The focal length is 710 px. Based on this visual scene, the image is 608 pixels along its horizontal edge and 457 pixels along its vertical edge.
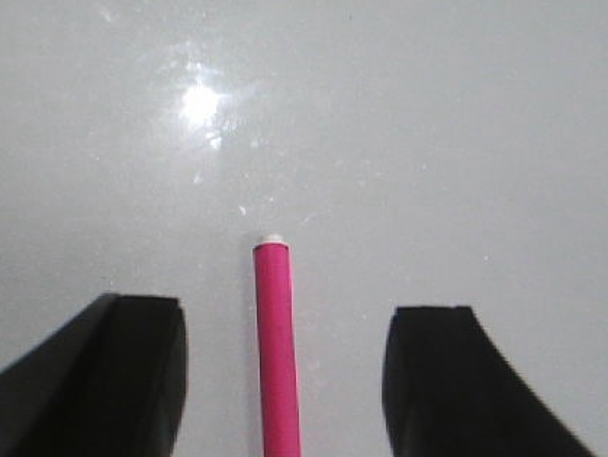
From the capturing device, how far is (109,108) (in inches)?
13.63

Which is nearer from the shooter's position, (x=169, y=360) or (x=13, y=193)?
(x=169, y=360)

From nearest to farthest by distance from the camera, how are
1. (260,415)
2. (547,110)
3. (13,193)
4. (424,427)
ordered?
(424,427) < (260,415) < (13,193) < (547,110)

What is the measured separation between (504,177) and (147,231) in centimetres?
17.3

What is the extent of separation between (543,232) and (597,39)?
115mm

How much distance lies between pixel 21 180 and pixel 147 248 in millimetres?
68

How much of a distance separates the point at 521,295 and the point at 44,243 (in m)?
0.219

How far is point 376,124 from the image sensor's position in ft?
1.159

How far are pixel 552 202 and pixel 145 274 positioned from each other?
196 millimetres

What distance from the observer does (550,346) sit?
32.6cm

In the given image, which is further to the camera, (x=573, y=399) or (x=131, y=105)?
(x=131, y=105)

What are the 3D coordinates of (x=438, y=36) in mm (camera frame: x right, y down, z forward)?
(71, -101, 371)

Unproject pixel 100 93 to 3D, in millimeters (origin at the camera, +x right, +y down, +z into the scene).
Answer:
(-100, -67, 348)

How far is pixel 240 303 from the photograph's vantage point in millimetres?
322

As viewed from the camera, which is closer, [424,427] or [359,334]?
[424,427]

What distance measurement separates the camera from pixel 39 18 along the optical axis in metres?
0.359

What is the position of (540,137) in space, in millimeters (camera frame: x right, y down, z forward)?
(118, -46, 356)

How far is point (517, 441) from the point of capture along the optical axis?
85mm

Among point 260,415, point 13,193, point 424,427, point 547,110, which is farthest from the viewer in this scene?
point 547,110

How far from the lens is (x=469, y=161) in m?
0.350

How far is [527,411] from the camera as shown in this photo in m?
0.090

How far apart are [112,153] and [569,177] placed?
0.730 ft

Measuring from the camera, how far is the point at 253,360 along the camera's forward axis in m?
0.316
